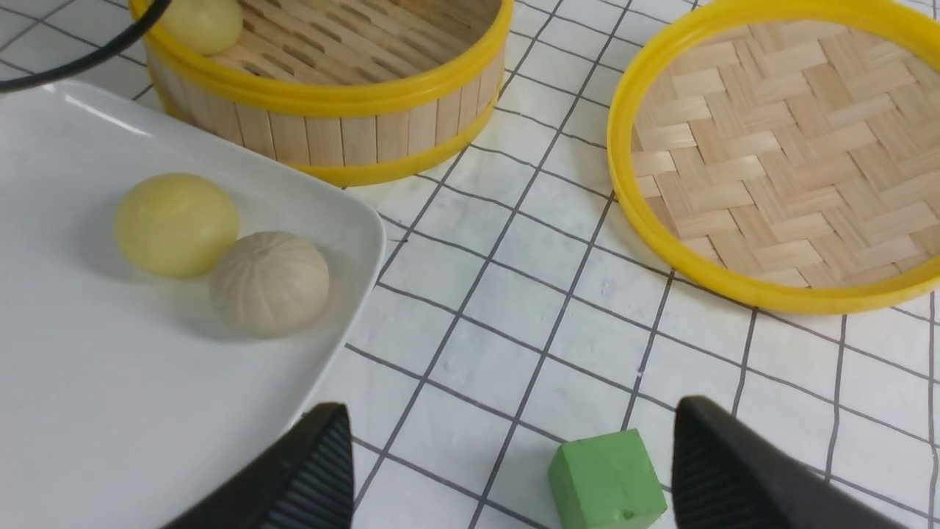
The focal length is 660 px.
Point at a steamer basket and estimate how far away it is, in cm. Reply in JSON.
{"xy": [350, 89], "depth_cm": 34.0}
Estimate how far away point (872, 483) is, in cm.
31.6
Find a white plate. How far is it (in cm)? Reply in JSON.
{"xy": [148, 401], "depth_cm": 29.8}
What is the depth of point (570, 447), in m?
0.271
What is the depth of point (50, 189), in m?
0.358
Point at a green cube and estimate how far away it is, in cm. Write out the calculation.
Position in the image: (602, 474)
Edges: (554, 495), (655, 475)
Size in the image = √((655 - 554)² + (495 - 475)²) = 103 px
Actual size ≈ 4.5 cm
Distance = focal length × actual size / size in the image = 660 × 4.5 / 103 = 28.8 cm
